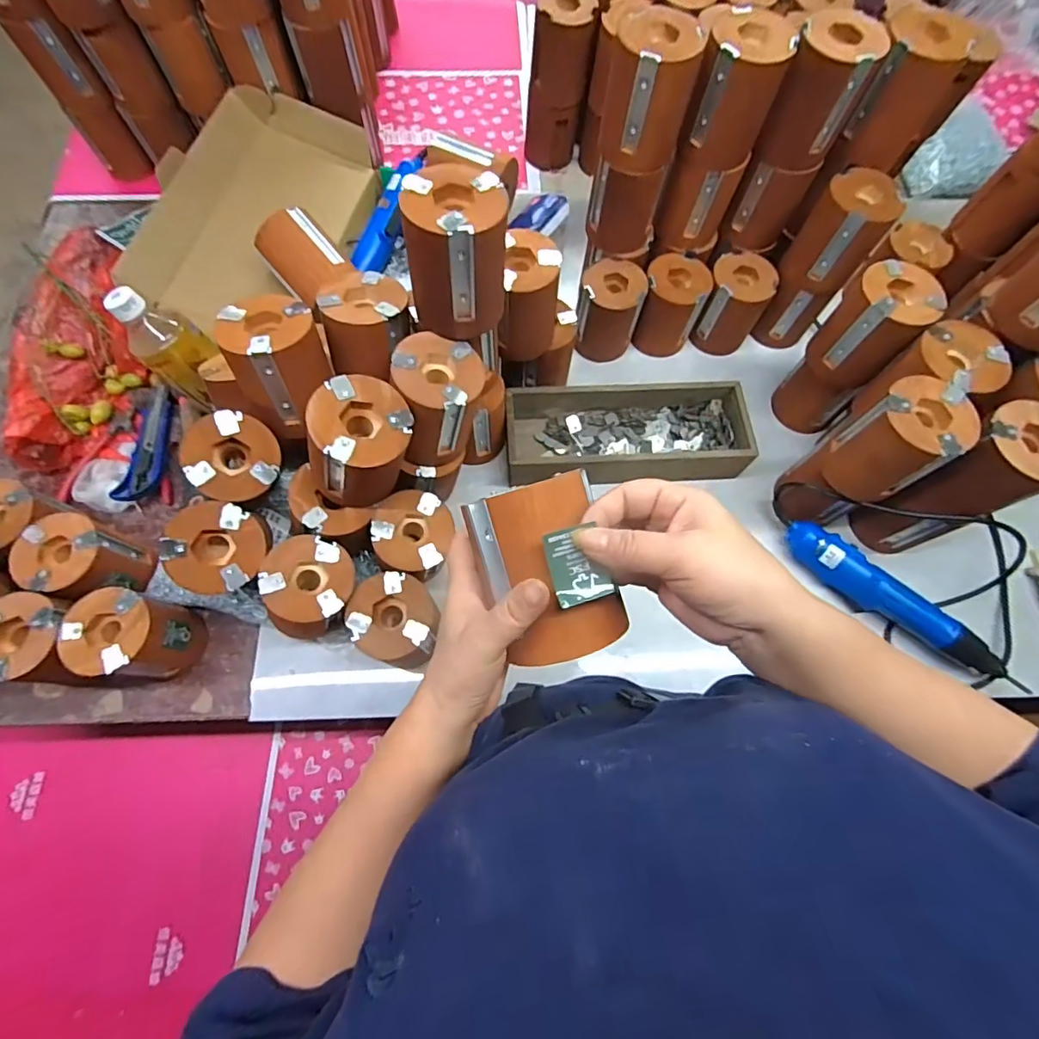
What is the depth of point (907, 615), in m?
0.541
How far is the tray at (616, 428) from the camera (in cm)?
61.3
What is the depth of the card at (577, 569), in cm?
26.9
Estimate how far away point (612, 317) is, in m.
0.611
